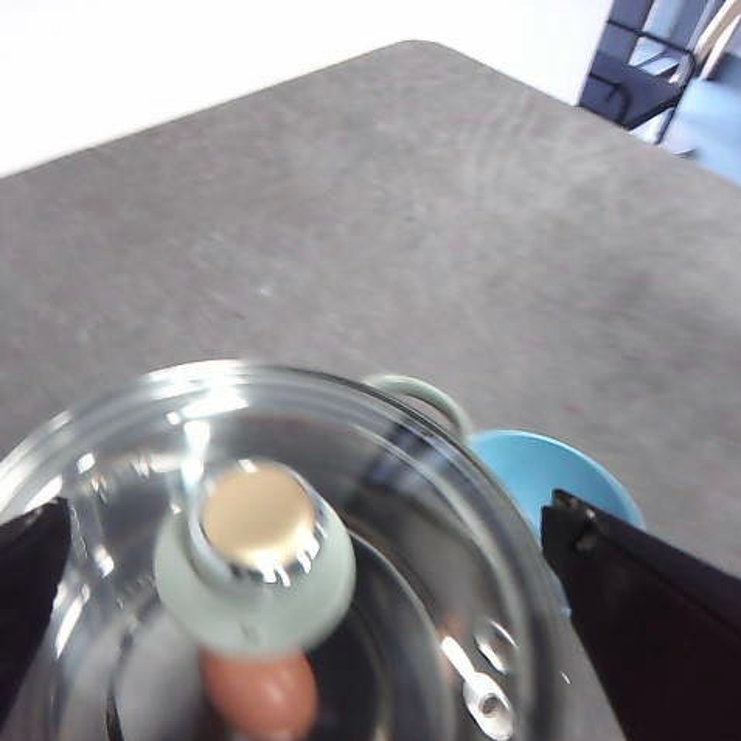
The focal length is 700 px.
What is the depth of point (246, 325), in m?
0.576
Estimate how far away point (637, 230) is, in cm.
71.7
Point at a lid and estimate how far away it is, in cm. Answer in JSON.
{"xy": [438, 651], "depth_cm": 32.1}
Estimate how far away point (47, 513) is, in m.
0.121
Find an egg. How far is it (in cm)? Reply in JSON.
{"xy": [264, 698], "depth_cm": 31.0}
